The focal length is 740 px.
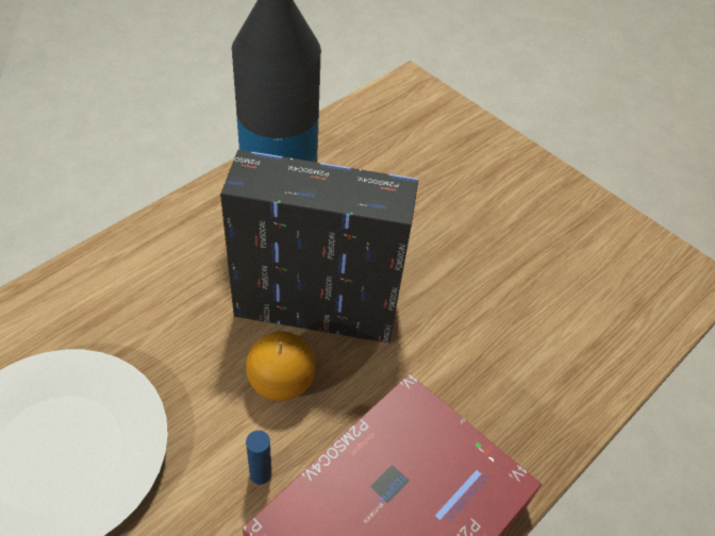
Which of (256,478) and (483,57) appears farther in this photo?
(483,57)

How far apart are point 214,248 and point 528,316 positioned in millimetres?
370

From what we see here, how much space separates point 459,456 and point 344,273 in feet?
0.66

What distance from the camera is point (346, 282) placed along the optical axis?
2.383 ft

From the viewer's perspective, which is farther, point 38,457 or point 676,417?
point 676,417

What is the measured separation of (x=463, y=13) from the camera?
8.990 ft

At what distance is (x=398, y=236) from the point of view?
2.174 feet

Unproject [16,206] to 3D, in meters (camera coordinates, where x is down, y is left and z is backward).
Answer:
(-0.166, 0.923, -2.000)

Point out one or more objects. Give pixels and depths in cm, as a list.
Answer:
- cylinder [259,456]: 64.2 cm
- plate [49,448]: 69.4 cm
- box [316,244]: 68.9 cm

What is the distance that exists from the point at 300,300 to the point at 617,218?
1.443 ft

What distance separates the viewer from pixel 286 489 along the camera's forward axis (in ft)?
2.07

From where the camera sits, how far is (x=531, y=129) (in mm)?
2350

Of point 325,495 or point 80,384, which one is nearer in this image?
point 325,495

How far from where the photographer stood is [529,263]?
883 mm

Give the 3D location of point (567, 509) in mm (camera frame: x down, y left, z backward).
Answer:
(516, -448, -1572)

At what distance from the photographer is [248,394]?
0.75 metres

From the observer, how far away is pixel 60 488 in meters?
0.67

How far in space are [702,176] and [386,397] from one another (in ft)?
6.32
